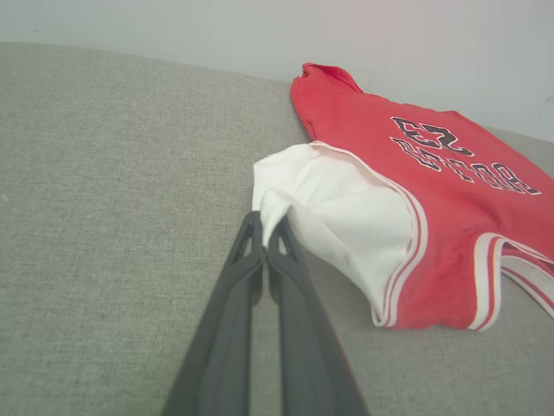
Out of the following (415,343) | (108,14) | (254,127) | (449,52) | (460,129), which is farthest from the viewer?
(449,52)

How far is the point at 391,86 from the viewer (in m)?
0.599

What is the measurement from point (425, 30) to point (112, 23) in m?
0.574

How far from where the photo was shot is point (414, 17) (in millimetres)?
495

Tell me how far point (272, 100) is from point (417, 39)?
0.393 m

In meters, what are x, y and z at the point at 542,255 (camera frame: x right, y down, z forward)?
(0.233, 0.042, 0.239)

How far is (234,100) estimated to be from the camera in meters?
0.309

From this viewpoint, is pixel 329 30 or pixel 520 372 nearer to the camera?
pixel 520 372

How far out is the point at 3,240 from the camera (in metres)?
0.160

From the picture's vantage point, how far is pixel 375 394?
0.158 m

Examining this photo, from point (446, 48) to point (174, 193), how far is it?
0.617 meters

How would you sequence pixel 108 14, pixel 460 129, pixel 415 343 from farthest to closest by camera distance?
pixel 108 14 > pixel 460 129 > pixel 415 343

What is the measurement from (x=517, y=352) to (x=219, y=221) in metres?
0.229

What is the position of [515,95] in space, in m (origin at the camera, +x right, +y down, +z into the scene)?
(0.561, -0.264, 0.635)

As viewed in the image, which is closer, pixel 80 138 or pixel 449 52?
pixel 80 138

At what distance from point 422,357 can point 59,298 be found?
21.5 centimetres

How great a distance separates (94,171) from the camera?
0.204 metres

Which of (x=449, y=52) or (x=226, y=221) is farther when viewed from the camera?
(x=449, y=52)

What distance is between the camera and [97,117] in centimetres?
24.2

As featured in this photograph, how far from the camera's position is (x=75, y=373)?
133mm

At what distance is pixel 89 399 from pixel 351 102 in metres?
0.375

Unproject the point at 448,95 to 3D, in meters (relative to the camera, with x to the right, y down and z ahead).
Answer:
(0.389, -0.257, 0.624)

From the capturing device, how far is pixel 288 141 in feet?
0.909
